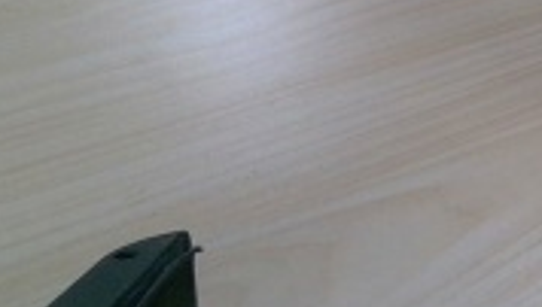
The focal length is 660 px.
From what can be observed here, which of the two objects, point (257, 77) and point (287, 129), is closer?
point (287, 129)

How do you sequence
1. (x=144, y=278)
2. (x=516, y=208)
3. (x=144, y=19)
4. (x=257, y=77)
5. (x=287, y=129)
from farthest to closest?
1. (x=144, y=19)
2. (x=257, y=77)
3. (x=287, y=129)
4. (x=516, y=208)
5. (x=144, y=278)

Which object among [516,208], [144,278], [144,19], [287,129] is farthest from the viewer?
[144,19]

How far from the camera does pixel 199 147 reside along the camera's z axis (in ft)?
0.799

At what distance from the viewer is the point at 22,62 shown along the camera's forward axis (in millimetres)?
278

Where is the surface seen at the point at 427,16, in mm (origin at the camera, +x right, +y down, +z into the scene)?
(71, -62, 298)

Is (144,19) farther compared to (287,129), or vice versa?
(144,19)

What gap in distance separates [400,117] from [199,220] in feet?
0.285

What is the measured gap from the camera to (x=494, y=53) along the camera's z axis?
280 mm

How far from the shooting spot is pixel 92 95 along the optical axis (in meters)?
0.264

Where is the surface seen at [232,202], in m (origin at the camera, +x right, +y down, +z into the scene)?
(-0.012, 0.017, 0.226)

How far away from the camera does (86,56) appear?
0.918ft

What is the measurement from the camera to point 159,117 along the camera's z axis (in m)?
0.255

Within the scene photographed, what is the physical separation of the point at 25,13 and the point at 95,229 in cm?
12.2

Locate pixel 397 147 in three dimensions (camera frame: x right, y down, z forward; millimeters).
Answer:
(47, -2, 242)

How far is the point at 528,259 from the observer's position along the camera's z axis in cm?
20.6

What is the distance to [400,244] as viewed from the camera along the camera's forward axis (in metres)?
0.211

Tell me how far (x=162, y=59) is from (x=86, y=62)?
0.093ft

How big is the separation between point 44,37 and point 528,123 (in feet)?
0.641

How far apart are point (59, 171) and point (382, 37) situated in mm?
140

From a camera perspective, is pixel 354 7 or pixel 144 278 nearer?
pixel 144 278

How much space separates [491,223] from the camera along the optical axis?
0.709 feet

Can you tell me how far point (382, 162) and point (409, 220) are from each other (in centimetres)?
2.8
